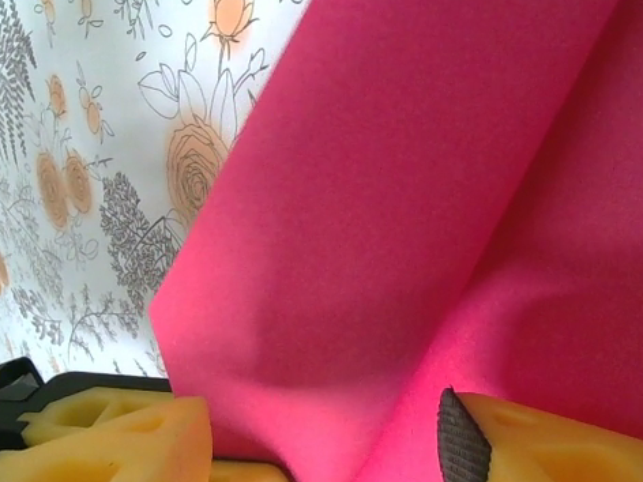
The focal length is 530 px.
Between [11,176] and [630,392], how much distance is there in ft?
1.12

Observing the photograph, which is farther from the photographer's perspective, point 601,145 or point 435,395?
point 435,395

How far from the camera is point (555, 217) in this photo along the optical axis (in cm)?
8.4

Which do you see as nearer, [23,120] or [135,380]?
[135,380]

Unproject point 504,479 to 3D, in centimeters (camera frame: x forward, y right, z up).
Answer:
(6.6, 2.3, -2.9)

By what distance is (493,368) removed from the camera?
3.93 inches

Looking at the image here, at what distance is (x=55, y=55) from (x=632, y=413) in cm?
23.9

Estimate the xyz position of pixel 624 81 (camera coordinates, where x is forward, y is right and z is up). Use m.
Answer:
(0.073, 0.042, 0.022)

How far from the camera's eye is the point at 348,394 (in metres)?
0.10

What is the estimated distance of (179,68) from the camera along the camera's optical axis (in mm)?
155

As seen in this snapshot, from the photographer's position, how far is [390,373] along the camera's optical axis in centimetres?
9.7

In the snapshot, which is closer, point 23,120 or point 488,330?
point 488,330

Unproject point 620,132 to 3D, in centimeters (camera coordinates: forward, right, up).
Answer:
(7.5, 4.3, 1.5)

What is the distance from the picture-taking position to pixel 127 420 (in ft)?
0.26

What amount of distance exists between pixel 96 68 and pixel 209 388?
14.6 cm

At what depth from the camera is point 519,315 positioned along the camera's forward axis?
0.09 meters

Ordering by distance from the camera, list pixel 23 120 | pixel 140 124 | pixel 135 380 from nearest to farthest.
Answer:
pixel 135 380 → pixel 140 124 → pixel 23 120

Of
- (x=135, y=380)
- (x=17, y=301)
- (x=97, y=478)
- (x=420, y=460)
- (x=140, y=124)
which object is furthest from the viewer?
(x=17, y=301)

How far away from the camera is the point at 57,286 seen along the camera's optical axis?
0.993 ft

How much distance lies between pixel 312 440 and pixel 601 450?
53 millimetres

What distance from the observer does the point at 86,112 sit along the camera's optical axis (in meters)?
0.21
